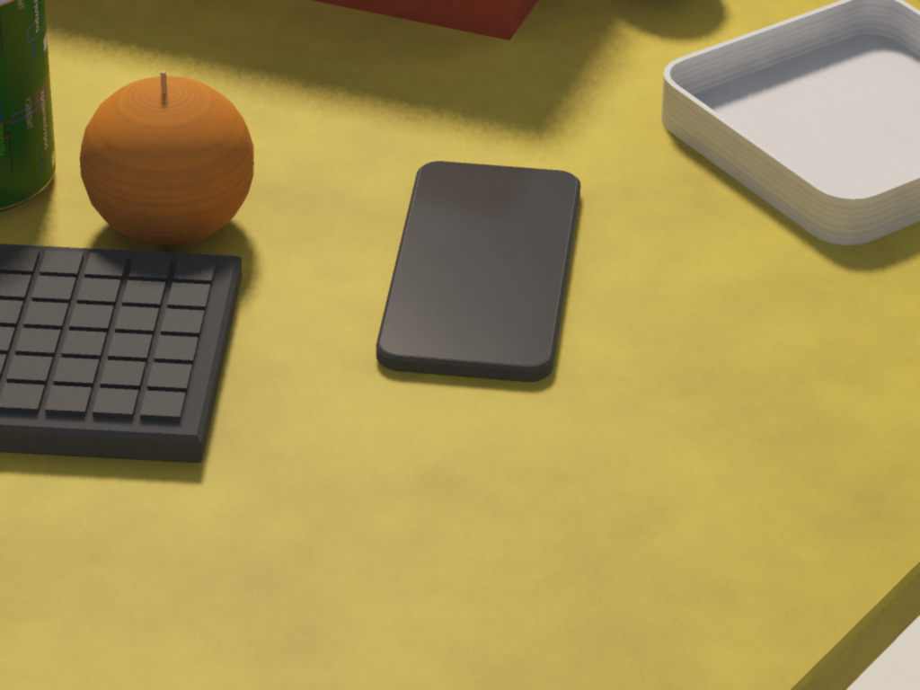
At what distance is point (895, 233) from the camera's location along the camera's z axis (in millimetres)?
1370

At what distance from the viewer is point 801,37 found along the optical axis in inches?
58.30

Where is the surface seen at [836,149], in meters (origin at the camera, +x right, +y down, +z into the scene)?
(0.173, -0.090, 1.419)

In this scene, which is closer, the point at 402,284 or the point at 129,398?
the point at 129,398

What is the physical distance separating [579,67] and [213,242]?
22.6cm

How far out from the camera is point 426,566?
1.179 meters

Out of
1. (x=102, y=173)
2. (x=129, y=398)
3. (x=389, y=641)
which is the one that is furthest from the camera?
(x=102, y=173)

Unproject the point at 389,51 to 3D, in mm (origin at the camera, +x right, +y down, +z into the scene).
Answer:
(-34, -142, 1489)

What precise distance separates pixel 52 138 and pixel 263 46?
151 millimetres

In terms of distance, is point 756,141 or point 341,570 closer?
point 341,570

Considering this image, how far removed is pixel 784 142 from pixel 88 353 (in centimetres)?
35.7

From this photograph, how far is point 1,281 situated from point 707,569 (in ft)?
1.083

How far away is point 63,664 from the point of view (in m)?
1.130

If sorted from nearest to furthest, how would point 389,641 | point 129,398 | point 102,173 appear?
point 389,641, point 129,398, point 102,173

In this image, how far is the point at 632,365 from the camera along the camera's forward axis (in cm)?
128.6

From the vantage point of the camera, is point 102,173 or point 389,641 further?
point 102,173

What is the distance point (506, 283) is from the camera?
1.318m

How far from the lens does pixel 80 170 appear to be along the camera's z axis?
1.338m

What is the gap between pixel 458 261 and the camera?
1331 millimetres

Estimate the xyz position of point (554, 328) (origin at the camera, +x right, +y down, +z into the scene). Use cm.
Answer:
(4.0, -0.7, 129.3)

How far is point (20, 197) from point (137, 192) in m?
0.082

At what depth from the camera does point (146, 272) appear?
1.305 metres

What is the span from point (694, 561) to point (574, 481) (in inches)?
2.60
